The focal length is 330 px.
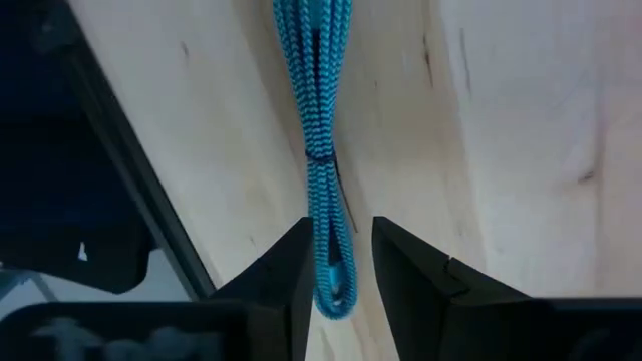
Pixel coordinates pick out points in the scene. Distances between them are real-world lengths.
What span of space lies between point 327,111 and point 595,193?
110 millimetres

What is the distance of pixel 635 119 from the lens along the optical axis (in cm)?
11.5

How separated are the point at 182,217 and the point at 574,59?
0.18 metres

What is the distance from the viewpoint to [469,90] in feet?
0.40

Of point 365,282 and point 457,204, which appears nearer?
point 457,204

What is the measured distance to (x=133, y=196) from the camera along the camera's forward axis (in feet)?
0.56

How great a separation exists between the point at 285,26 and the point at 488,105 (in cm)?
8.0

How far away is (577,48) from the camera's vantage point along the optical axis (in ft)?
0.36

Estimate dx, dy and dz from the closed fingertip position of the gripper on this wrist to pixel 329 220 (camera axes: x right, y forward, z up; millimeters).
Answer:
(-6, 26, 2)

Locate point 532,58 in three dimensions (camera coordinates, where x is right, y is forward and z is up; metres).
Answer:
(0.075, 0.114, 0.042)

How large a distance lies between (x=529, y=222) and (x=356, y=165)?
77 mm

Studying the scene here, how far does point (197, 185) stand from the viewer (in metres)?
0.16

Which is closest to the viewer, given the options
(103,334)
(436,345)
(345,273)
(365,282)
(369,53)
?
(103,334)

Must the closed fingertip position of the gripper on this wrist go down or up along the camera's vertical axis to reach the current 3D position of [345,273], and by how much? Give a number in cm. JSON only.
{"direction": "down", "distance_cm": 2.3}

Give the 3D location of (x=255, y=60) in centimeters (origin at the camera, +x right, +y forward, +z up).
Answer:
(-2.6, 13.3, 4.8)

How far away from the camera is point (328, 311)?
0.493ft

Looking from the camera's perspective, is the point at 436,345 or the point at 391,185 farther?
the point at 391,185

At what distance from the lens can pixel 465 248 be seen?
14.8cm

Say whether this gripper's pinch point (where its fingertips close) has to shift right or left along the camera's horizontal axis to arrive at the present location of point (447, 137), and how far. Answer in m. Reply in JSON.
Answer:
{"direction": "right", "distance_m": 0.041}

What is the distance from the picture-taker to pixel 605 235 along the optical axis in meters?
0.13

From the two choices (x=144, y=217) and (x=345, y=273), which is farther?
(x=144, y=217)

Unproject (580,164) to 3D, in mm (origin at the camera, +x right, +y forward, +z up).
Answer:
(101, 124, 5)

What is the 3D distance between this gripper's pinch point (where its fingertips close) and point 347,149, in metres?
0.04

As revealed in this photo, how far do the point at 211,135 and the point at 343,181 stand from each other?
0.211ft

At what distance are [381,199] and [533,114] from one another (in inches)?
2.62

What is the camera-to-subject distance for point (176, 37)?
0.14m

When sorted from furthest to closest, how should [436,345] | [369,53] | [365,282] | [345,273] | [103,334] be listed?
[365,282] → [345,273] → [369,53] → [436,345] → [103,334]
